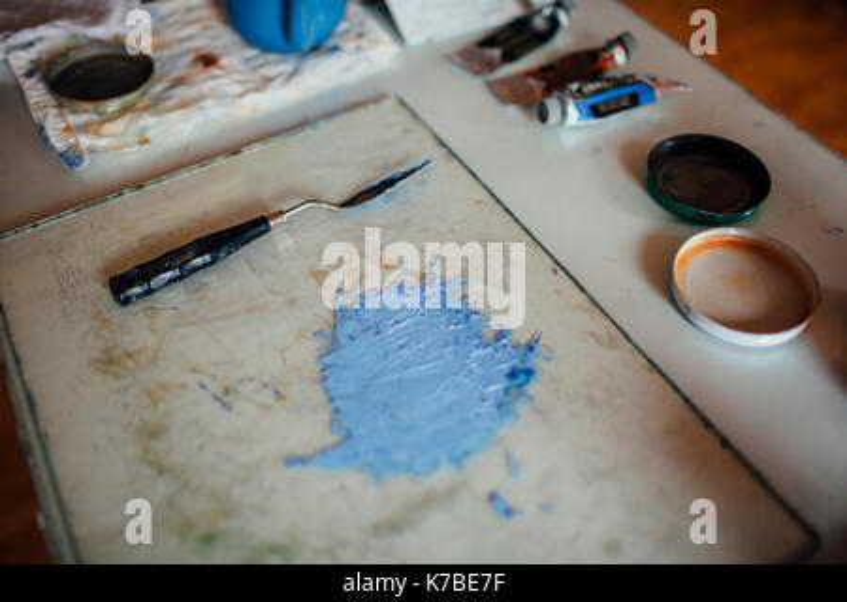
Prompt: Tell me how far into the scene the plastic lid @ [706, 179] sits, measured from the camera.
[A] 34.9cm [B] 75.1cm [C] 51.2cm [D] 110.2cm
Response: C

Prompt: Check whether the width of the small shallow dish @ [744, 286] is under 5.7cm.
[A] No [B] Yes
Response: A

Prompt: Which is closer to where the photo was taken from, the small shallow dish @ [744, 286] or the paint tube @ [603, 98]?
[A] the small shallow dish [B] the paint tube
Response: A

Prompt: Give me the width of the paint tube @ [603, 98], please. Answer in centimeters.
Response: 2.6cm

